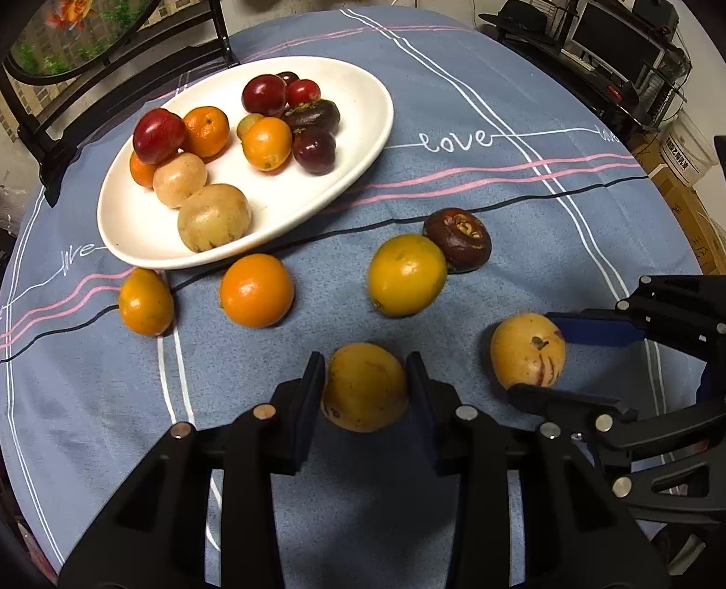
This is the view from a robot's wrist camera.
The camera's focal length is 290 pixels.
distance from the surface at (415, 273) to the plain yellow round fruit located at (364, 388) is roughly 2.2 in
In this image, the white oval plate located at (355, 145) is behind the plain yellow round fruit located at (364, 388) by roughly 3.1 in.
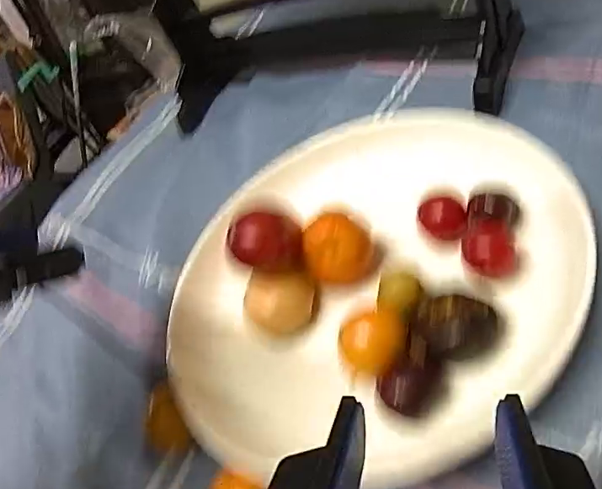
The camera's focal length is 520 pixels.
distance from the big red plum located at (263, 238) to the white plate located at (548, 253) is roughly 6.0 in
